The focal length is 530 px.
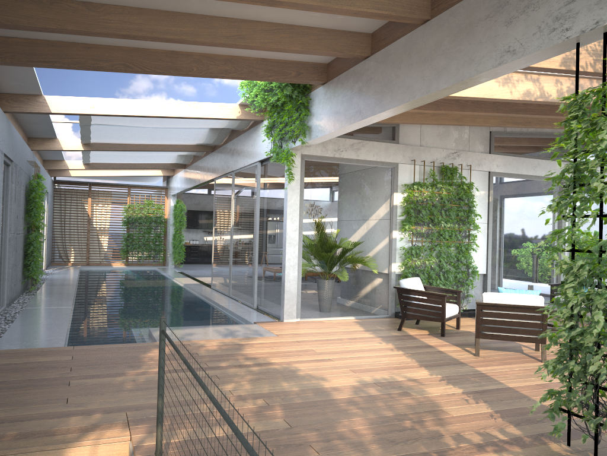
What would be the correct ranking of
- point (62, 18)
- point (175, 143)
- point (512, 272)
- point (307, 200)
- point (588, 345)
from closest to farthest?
point (588, 345) → point (62, 18) → point (307, 200) → point (512, 272) → point (175, 143)

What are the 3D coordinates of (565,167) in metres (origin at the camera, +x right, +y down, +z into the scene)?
(1.69, -0.39, 3.40)

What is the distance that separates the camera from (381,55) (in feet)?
18.7

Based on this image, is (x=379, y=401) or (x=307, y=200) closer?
(x=379, y=401)

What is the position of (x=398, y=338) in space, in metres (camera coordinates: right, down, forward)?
(1.29, 1.50, 7.19)

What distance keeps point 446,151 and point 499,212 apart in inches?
65.3

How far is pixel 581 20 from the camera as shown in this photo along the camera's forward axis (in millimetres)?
3364

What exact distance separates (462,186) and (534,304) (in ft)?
12.0

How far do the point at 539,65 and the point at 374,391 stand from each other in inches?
148

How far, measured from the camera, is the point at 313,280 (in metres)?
8.49

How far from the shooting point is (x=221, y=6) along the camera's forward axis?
5.05 m

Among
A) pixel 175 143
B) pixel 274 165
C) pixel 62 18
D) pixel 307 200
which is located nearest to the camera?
pixel 62 18

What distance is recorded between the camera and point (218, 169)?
12726mm

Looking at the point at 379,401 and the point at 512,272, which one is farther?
the point at 512,272

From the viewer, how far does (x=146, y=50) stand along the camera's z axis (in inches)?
243

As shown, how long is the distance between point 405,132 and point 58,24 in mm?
5927

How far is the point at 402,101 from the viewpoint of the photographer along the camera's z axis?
5.28 m

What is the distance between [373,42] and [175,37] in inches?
86.4

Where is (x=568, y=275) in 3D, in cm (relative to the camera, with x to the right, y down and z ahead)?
(173, 31, 343)

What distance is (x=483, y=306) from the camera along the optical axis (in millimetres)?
6170

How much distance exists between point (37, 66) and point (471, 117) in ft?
21.8

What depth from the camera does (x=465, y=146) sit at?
962cm

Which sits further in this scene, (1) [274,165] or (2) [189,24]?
(1) [274,165]
